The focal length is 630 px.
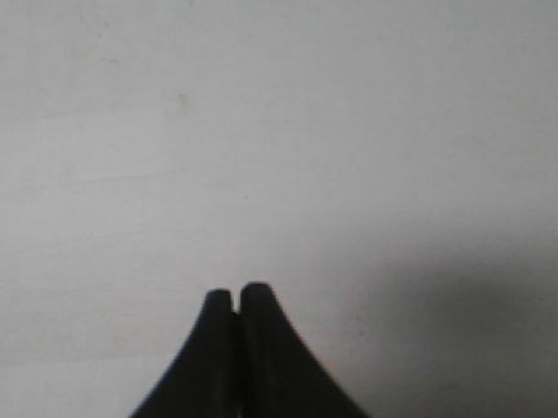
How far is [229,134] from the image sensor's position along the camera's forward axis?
277mm

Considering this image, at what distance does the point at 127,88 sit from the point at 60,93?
0.030 m

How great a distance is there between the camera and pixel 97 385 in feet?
0.874

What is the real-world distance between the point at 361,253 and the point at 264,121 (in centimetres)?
7.0

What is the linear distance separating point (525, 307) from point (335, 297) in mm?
76

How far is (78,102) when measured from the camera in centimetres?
27.7

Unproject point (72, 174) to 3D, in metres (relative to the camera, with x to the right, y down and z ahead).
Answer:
(-0.090, -0.015, 0.274)

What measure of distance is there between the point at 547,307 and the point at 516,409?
42 mm

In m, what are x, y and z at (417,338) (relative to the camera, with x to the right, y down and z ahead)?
(0.056, 0.053, 0.270)

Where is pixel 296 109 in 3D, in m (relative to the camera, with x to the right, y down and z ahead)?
(0.008, -0.044, 0.278)

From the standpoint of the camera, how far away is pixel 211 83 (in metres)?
0.279

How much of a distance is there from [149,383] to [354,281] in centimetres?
9.5

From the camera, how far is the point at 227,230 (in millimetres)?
273

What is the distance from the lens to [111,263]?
0.271 m

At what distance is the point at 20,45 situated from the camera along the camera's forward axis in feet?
0.913

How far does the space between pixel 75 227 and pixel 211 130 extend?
0.237 ft

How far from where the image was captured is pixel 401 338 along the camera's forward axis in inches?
10.63

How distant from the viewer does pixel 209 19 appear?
0.281 metres
